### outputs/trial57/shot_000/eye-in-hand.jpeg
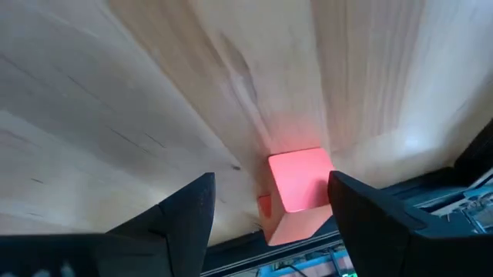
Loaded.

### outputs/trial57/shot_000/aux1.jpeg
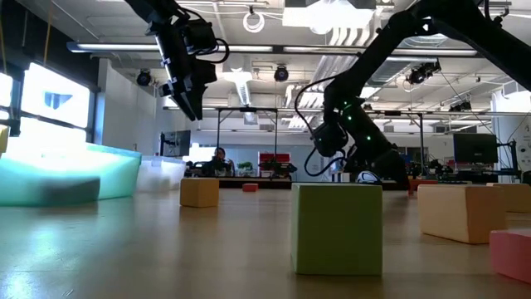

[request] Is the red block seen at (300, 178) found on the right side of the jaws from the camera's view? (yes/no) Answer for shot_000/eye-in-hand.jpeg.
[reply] Yes.
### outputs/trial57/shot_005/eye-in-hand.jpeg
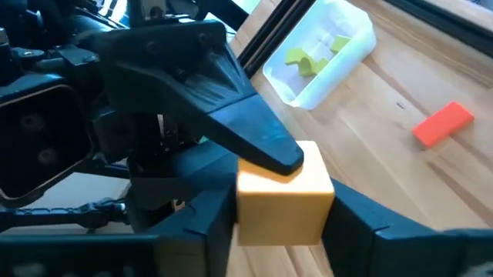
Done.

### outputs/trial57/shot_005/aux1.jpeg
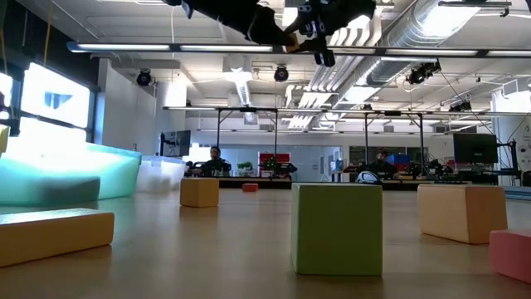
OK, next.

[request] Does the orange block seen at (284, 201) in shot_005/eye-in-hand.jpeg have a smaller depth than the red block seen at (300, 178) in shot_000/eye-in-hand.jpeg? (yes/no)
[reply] Yes.
